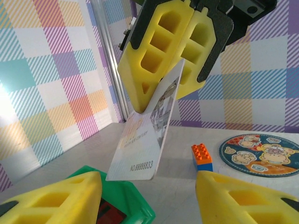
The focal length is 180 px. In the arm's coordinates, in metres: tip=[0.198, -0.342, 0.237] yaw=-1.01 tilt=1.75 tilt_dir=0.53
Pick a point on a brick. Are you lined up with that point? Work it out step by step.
Brick: at (201, 156)
Where the gripper would land, going straight down: (148, 182)
Gap right in the image: about 0.089 m
Gap up in the image: about 0.272 m
Image right, in the arm's axes = (cos(yaw), sin(yaw)) = (cos(-1.01), sin(-1.01)) = (0.532, -0.847)
Image up, in the arm's axes = (-sin(yaw), cos(yaw)) = (0.847, 0.532)
Move = gap right * image right + gap up * image up = 0.089 * (0.532, -0.847) + 0.272 * (0.847, 0.532) = (0.278, 0.069) m
New position = tip + move = (0.198, -0.342) + (0.278, 0.069) = (0.476, -0.273) m
Length of the move = sqrt(0.278^2 + 0.069^2) = 0.286 m
Lined up (within 0.02 m)? 0.286 >= 0.02, so no
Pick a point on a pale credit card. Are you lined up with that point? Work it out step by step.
Pale credit card: at (148, 140)
Where the gripper would land, going straight down: (148, 182)
Gap right in the image: about 0.005 m
Gap up in the image: about -0.009 m (measured parallel to the ground, though from here the point appears above the landing spot)
Image right, in the arm's axes = (cos(yaw), sin(yaw)) = (cos(-1.01), sin(-1.01)) = (0.532, -0.847)
Image up, in the arm's axes = (-sin(yaw), cos(yaw)) = (0.847, 0.532)
Move = gap right * image right + gap up * image up = 0.005 * (0.532, -0.847) + (-0.009) * (0.847, 0.532) = (-0.005, -0.009) m
New position = tip + move = (0.198, -0.342) + (-0.005, -0.009) = (0.193, -0.351) m
Length of the move = sqrt((-0.005)^2 + (-0.009)^2) = 0.010 m
Lined up (within 0.02 m)? 0.010 < 0.02, so yes
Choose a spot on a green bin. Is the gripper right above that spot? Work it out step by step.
Green bin: at (136, 205)
Where the gripper would land, going straight down: (148, 182)
Gap right in the image: about -0.053 m
Gap up in the image: about 0.176 m (measured parallel to the ground, though from here the point appears below the landing spot)
Image right, in the arm's axes = (cos(yaw), sin(yaw)) = (cos(-1.01), sin(-1.01)) = (0.532, -0.847)
Image up, in the arm's axes = (-sin(yaw), cos(yaw)) = (0.847, 0.532)
Move = gap right * image right + gap up * image up = -0.053 * (0.532, -0.847) + 0.176 * (0.847, 0.532) = (0.121, 0.139) m
New position = tip + move = (0.198, -0.342) + (0.121, 0.139) = (0.319, -0.203) m
Length of the move = sqrt(0.121^2 + 0.139^2) = 0.184 m
Lined up (within 0.02 m)? 0.184 >= 0.02, so no
